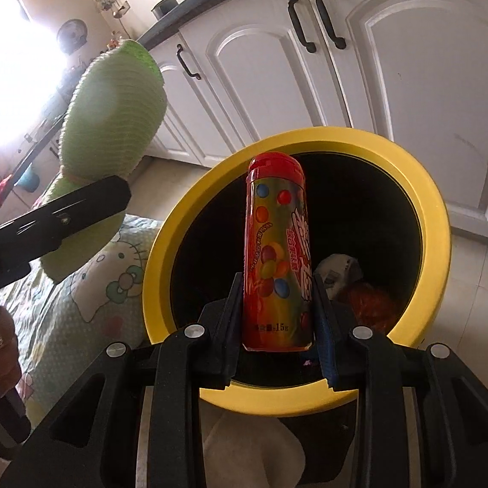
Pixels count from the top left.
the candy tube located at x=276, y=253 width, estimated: 0.027 m
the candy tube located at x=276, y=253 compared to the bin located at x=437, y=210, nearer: The candy tube
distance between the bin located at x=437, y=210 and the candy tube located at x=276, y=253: 0.123 m
